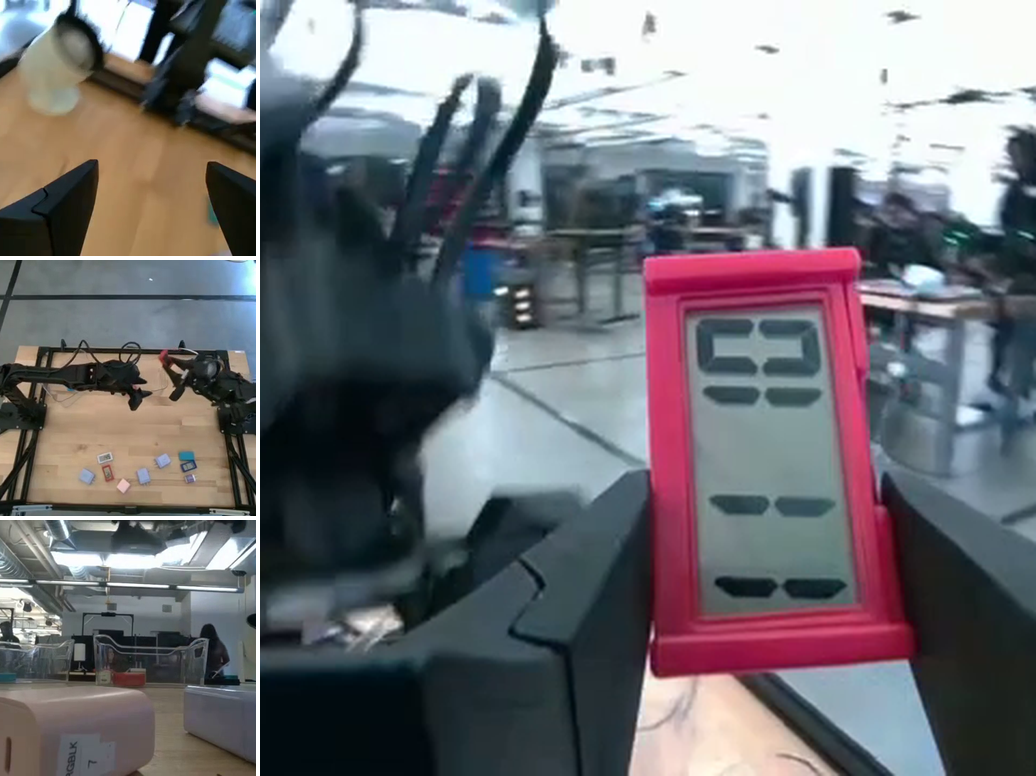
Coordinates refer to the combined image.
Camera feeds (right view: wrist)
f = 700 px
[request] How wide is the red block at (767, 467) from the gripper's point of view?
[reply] Around 3.2 centimeters, I'd say.
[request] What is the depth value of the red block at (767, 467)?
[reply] I'd estimate 10.1 centimeters.
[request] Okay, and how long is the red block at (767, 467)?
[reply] around 6.0 centimeters
